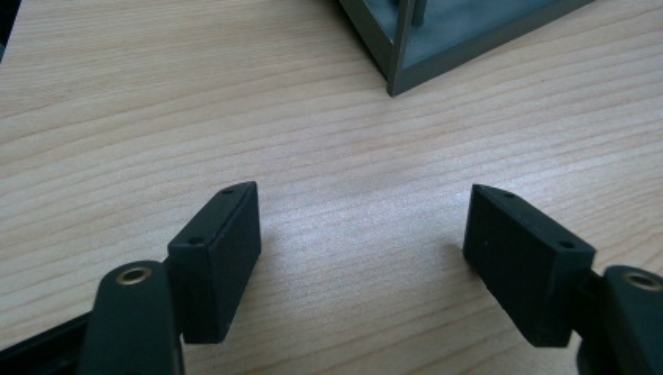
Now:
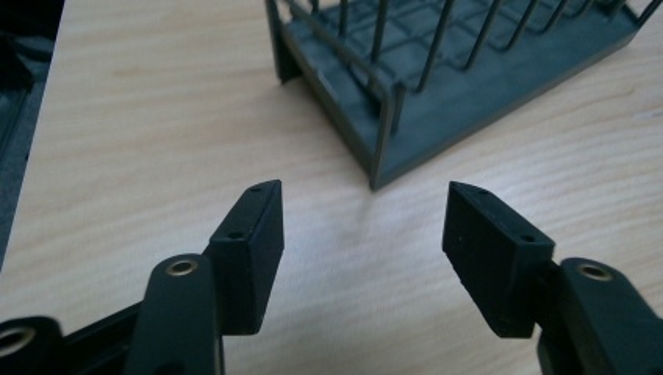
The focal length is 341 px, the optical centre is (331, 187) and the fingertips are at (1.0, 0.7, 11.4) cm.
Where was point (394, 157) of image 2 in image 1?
[417, 54]
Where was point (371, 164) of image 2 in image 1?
[388, 65]
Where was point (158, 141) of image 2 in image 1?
[148, 43]
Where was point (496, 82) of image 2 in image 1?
out of view
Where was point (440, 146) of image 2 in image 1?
[473, 44]
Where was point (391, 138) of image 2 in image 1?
[413, 31]
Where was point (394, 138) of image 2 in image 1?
[418, 31]
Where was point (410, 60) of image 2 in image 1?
out of view
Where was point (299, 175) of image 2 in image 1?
[305, 79]
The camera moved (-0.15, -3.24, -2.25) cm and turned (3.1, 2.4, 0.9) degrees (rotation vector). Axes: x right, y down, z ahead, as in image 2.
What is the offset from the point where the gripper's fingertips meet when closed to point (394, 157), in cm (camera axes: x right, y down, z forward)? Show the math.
Match in image 1: (417, 54)
Lens distortion: small
Without the rotation = (417, 54) rotated by (-3.1, -2.4, -0.9) degrees = (399, 75)
Parallax in y = 75 − 157 = -82 px
Pixels from centre = 75 − 187 = -112 px
Depth = (focal length × move down − pixels from centre × move ahead) ÷ parallax = (341 × (-3.24) − (-112) × (-2.25)) ÷ (-82) = (-1104.84 − 252) ÷ (-82) = -1356.84 ÷ (-82) = 16.5 cm
Right of the camera = (x − centre x) × depth ÷ focal length = (394 − 331) × 16.5 ÷ 341 = 3.0 cm
Down from the camera = (y − centre y) × depth ÷ focal length = (157 − 187) × 16.5 ÷ 341 = -1.5 cm
Offset = (right, down, depth) − fingertips = (3.0, -1.5, 16.5) − (1.0, 0.7, 11.4) = (2.0, -2.2, 5.1) cm
Would closing now pinch that exact spot? no
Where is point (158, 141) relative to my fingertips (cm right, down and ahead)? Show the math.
Match in image 1: (148, 43)
Lens distortion: small
Without the rotation = (148, 43) rotated by (-3.1, -2.4, -0.9) degrees = (131, 64)
Parallax in y = 64 − 141 = -77 px
Pixels from centre = 64 − 187 = -123 px
Depth = (focal length × move down − pixels from centre × move ahead) ÷ parallax = (341 × (-3.24) − (-123) × (-2.25)) ÷ (-77) = (-1104.84 − 276.75) ÷ (-77) = -1381.59 ÷ (-77) = 17.9 cm
Right of the camera = (x − centre x) × depth ÷ focal length = (158 − 331) × 17.9 ÷ 341 = -9.1 cm
Down from the camera = (y − centre y) × depth ÷ focal length = (141 − 187) × 17.9 ÷ 341 = -2.4 cm
Offset = (right, down, depth) − fingertips = (-9.1, -2.4, 17.9) − (1.0, 0.7, 11.4) = (-10.1, -3.1, 6.5) cm
Would closing now pinch that exact spot? no
